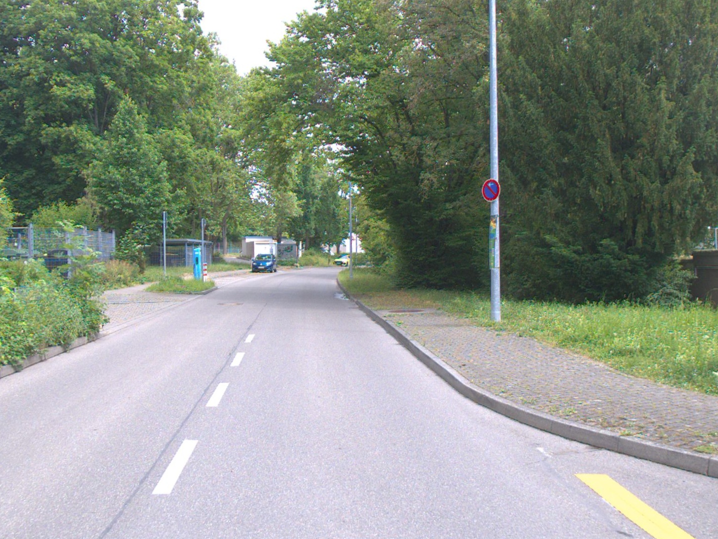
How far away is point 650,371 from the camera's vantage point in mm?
9510

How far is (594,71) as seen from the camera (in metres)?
17.4

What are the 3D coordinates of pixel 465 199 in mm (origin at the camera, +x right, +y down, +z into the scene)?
(3318, -2086, 25171)

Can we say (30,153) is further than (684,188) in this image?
Yes

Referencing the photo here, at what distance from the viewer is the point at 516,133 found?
62.4 feet

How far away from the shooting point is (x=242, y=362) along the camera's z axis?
11.6m

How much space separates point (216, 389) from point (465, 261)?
859 inches

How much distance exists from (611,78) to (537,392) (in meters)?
10.4

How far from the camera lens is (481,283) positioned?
32334 millimetres

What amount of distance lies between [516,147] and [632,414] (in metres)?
12.5

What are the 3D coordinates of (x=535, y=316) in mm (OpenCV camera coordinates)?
(3450, 874, 15945)

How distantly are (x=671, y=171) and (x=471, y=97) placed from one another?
903cm

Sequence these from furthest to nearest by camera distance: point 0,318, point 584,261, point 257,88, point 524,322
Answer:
point 257,88, point 584,261, point 524,322, point 0,318

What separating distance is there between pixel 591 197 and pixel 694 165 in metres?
2.24

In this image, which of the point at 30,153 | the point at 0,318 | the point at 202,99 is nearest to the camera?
the point at 0,318

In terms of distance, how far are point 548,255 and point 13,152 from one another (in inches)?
1616

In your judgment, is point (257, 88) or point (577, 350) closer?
point (577, 350)

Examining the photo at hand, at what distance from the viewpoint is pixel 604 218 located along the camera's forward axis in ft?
66.5

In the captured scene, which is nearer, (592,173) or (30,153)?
(592,173)

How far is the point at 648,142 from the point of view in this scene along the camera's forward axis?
16943 millimetres

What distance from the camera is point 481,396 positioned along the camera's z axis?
9002mm

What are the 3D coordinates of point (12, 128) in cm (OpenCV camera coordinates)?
(-2178, -844, 4965)

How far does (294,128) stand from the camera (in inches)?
1060
